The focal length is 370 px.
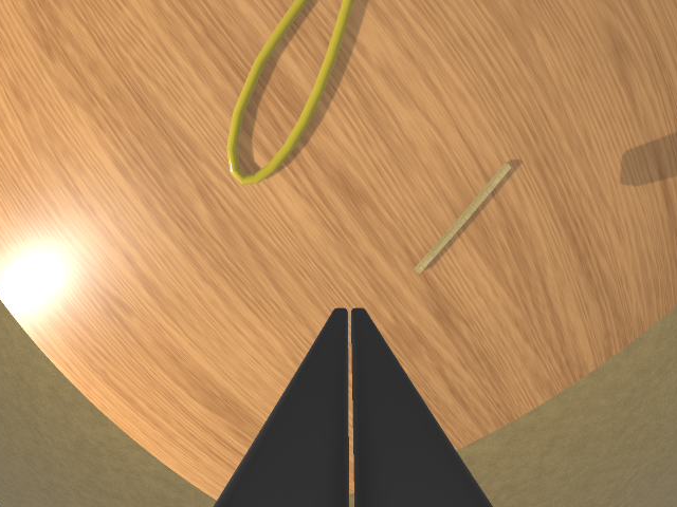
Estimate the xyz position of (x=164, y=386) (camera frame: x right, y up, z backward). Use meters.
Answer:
(-0.112, -0.084, -0.212)

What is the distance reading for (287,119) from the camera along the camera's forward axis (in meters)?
0.152

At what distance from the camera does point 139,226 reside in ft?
0.563

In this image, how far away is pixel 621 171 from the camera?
15.5 cm

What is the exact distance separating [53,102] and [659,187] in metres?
0.337

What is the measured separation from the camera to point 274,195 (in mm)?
165

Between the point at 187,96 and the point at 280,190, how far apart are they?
0.201ft

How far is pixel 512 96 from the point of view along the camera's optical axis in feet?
0.476

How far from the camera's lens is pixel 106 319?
7.64 inches

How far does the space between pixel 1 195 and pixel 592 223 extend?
34.5cm

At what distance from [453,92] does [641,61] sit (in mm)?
113

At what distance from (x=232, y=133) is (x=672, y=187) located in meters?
0.241

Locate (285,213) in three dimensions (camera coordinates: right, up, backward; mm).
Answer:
(-24, 18, -168)

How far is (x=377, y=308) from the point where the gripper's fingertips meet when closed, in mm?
75

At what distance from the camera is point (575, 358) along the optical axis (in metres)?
0.200

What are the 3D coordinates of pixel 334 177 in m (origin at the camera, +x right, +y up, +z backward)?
(-0.002, 0.033, -0.162)

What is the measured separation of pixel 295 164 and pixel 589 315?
7.39 inches

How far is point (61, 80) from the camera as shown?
0.466ft

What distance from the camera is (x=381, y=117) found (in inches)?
5.96
